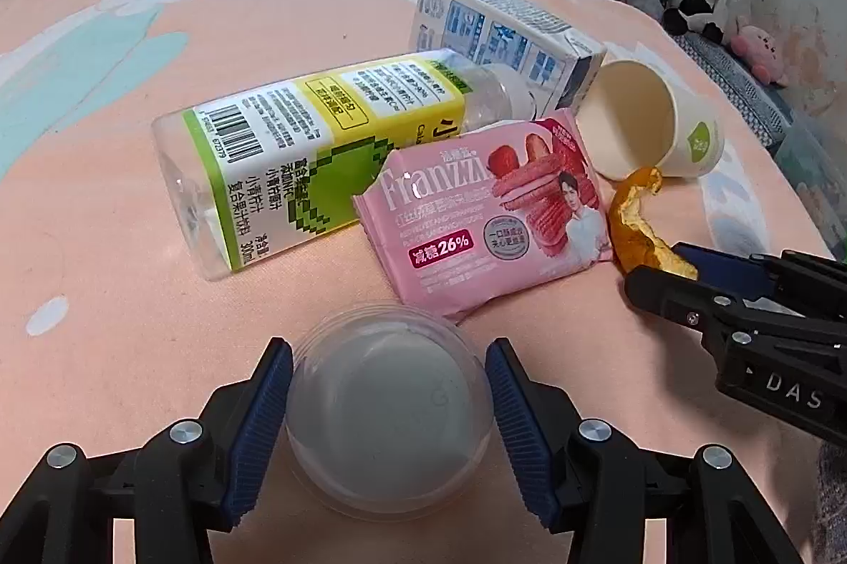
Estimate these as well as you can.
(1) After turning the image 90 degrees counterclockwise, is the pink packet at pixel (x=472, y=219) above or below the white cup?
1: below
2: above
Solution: 1
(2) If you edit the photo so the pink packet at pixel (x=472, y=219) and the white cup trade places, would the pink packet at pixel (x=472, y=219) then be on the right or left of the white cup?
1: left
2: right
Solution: 2
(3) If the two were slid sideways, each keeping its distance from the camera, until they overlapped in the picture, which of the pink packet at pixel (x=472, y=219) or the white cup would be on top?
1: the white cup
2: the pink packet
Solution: 2
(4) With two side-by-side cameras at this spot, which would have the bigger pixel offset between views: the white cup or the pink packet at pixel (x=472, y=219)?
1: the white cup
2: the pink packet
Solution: 2
